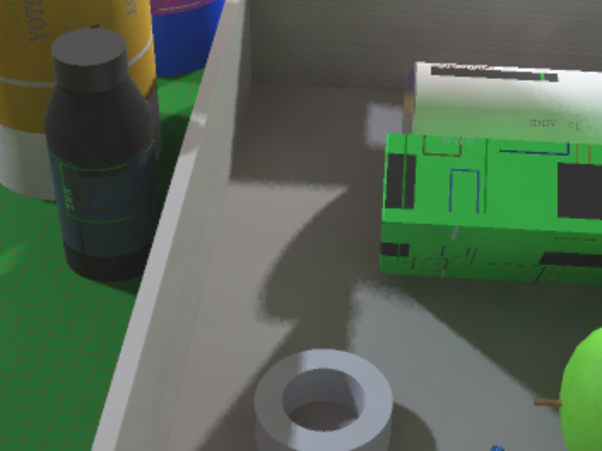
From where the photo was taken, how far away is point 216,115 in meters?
0.525

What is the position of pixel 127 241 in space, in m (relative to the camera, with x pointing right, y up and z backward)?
(-0.076, -0.007, -0.516)

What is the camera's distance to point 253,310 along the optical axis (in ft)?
1.673

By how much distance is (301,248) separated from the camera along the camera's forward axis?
54.1cm

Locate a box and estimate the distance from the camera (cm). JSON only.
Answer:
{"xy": [596, 214], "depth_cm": 43.8}

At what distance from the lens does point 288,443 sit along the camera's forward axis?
0.428m

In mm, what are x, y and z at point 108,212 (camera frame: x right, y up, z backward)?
(-82, 6, -503)

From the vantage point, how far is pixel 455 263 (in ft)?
1.639

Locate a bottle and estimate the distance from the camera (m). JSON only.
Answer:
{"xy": [101, 158], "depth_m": 0.485}

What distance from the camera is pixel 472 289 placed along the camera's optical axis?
20.45 inches

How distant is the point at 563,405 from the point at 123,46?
225mm

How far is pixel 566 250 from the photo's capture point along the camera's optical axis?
0.464m

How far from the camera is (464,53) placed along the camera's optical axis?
2.051 feet
